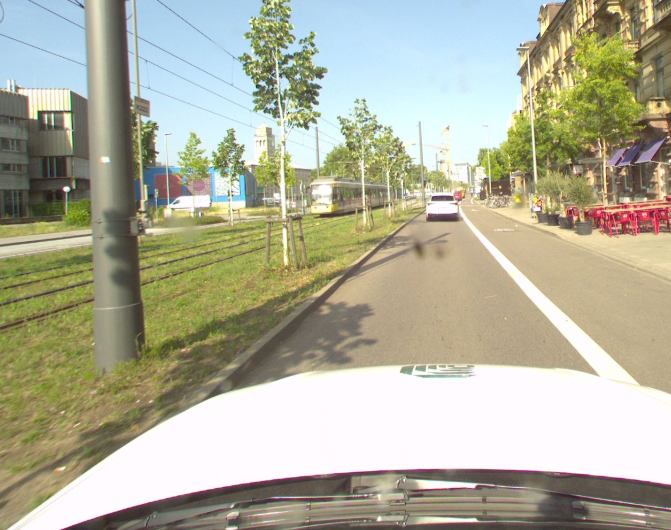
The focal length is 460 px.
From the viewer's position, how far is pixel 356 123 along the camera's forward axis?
1815 centimetres

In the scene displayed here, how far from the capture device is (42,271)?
13.7m

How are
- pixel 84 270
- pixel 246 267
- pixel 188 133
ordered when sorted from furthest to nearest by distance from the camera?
pixel 188 133 > pixel 84 270 > pixel 246 267

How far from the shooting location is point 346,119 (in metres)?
18.5

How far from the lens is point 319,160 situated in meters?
53.4

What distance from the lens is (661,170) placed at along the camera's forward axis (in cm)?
2022

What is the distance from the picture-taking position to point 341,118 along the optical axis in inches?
732

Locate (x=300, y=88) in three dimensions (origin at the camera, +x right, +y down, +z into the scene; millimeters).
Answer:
(-649, -3420, 8915)

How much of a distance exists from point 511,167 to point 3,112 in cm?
5915

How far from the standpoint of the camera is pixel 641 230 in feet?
40.6

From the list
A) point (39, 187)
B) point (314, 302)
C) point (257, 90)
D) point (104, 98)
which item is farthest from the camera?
point (39, 187)

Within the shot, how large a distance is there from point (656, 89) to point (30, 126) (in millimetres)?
73071

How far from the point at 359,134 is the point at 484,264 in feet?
36.7

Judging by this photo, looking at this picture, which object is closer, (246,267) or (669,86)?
(246,267)

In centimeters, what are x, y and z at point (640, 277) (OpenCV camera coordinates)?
(520, 28, 702)

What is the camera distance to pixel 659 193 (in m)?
20.5

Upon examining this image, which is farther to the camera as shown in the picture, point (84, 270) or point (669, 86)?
point (669, 86)

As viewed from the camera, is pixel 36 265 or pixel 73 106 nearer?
pixel 36 265

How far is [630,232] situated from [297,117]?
986cm

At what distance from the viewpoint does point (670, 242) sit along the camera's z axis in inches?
389

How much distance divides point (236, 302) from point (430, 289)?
2898mm

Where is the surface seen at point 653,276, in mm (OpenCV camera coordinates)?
(5513, 269, 7077)

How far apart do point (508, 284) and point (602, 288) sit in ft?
4.75
